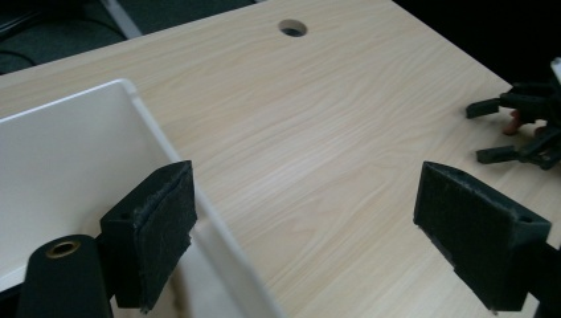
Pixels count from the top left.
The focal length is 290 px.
Where along the depth axis is point (62, 146), counting from the camera? No need to be exact. -> I'd estimate 8 inches.
Where along the depth axis is point (376, 184), counting from the camera? No need to be exact. -> I'd estimate 13 inches.
Where along the depth axis is point (312, 105), counting from the camera? No need to be exact. -> I'd estimate 15 inches.
Where along the depth axis is point (466, 126), counting from the camera? No need to be exact. -> I'd estimate 17 inches.
